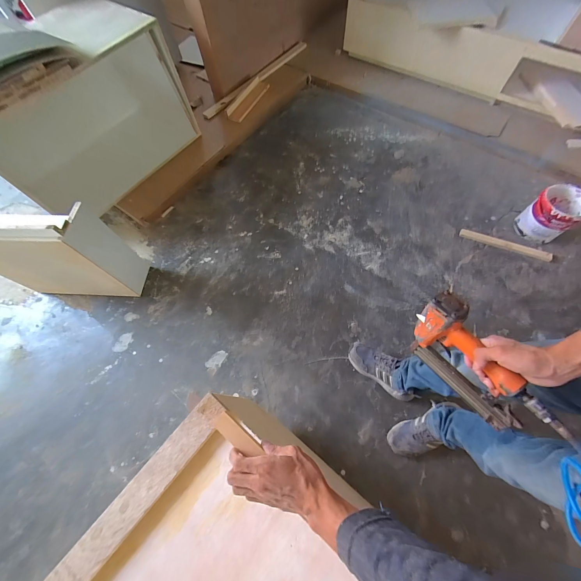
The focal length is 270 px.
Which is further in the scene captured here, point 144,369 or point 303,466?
point 144,369

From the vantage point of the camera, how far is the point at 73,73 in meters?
1.02

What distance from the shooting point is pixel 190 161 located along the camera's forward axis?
1551 mm

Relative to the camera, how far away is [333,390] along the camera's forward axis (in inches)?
40.24

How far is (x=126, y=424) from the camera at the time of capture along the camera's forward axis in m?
1.00

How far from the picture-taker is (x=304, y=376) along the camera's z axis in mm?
1040

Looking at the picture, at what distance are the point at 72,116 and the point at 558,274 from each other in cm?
216.2

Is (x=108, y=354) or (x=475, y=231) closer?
(x=108, y=354)

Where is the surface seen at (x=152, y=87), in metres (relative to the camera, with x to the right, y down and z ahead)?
(-0.698, -1.027, 1.348)

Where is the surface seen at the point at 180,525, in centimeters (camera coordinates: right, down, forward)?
(-19.0, 40.8, 46.3)

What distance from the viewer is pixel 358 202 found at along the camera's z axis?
4.465ft

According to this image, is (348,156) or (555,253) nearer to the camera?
(555,253)

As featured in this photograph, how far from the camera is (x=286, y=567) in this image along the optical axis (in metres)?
0.44

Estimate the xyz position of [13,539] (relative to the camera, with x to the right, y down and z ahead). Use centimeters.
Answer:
(-90.3, 80.9, 86.9)

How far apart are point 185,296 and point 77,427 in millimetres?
627

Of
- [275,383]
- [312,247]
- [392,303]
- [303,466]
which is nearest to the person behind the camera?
[303,466]

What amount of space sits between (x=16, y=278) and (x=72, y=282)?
23.5cm

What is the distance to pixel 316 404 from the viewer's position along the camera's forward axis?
1.01m

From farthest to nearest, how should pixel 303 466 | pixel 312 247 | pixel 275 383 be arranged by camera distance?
pixel 312 247 > pixel 275 383 > pixel 303 466

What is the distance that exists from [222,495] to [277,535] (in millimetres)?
113

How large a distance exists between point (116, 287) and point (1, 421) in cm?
64.1

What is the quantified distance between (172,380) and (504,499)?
4.001 feet

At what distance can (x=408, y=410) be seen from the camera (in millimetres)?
976
